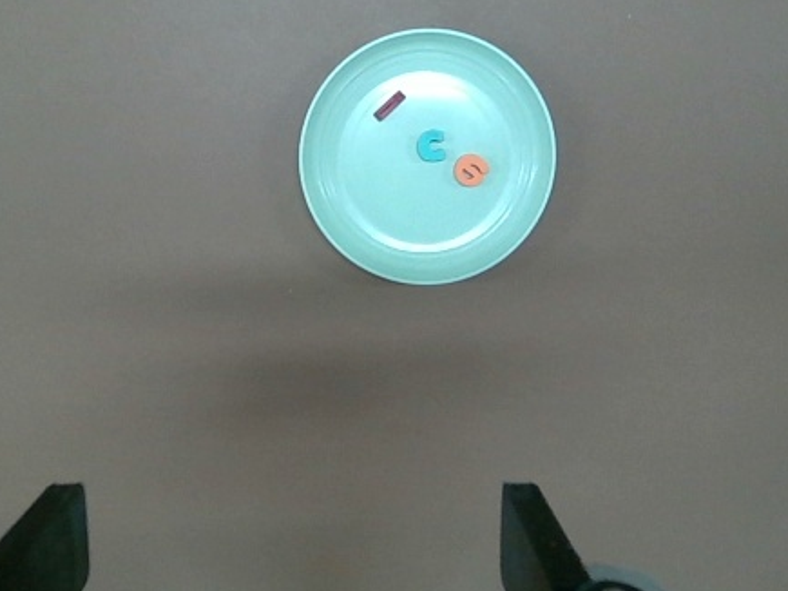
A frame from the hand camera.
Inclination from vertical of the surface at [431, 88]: 87 deg
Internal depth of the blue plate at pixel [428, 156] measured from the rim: 0.8 inches
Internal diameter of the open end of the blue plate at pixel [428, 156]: 7.2 inches
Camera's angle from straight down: 15 deg
